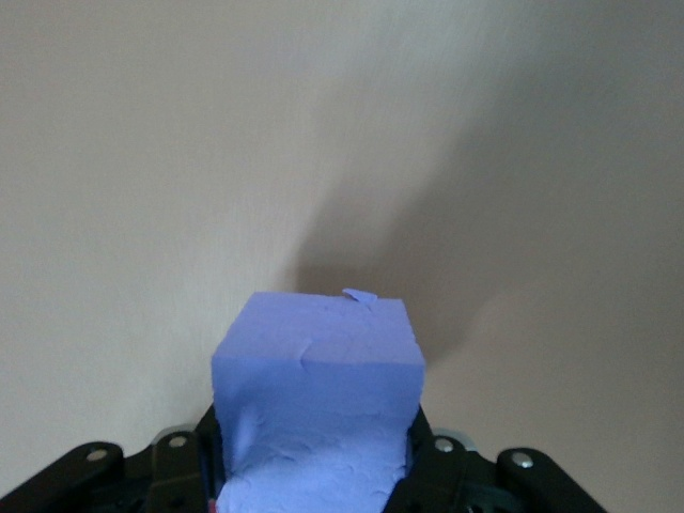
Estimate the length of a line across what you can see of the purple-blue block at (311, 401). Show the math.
Real size: about 5.9 cm
Opposite edges: (215, 401), (418, 401)
Apparent size = 418 - 215 = 203 px
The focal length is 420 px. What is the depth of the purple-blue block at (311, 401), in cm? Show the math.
Distance = focal length * real size / apparent size = 420 * 5.9 / 203 = 12.2 cm
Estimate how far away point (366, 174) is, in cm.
19.7
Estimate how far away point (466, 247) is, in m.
0.20
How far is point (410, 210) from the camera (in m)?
0.20
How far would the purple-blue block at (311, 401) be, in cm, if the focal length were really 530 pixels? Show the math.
Distance = focal length * real size / apparent size = 530 * 5.9 / 203 = 15.4 cm
